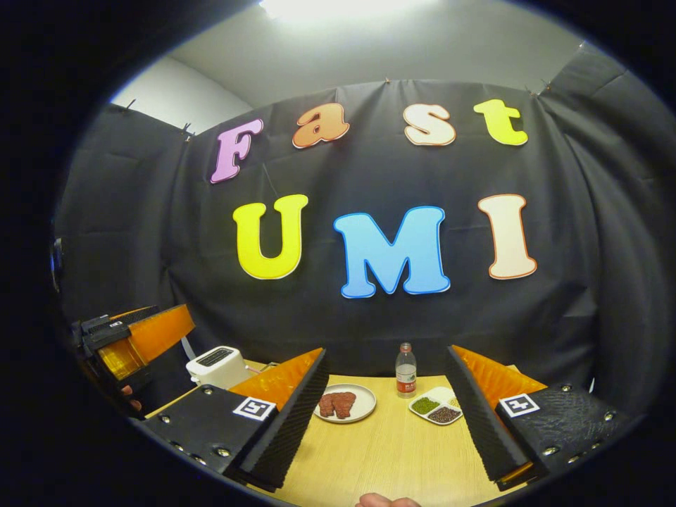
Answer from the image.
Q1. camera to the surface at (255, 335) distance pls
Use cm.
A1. Roughly 82.6 centimeters from the viewpoint.

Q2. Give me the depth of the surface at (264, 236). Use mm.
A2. 819 millimeters or so.

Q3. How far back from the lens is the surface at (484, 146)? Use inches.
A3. Depth: 23.2 inches.

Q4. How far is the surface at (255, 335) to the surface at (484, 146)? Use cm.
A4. I get 119.9 centimeters.

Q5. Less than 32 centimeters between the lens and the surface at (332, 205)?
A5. No.

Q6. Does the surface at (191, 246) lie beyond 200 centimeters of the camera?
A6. No.

